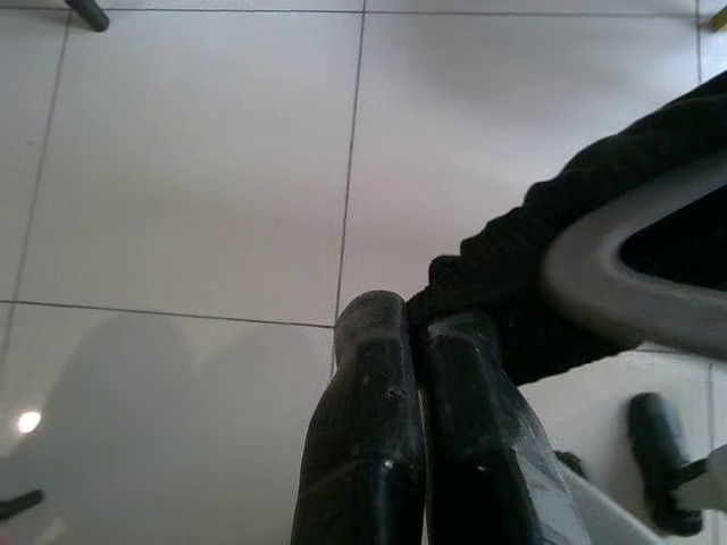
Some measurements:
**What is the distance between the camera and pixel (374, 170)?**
75.0 cm

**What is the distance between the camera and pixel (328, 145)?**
75.8 cm

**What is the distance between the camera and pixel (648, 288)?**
7.6 cm

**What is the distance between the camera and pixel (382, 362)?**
6.8 cm

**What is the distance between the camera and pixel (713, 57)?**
76.2 cm

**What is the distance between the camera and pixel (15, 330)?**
78.4 cm

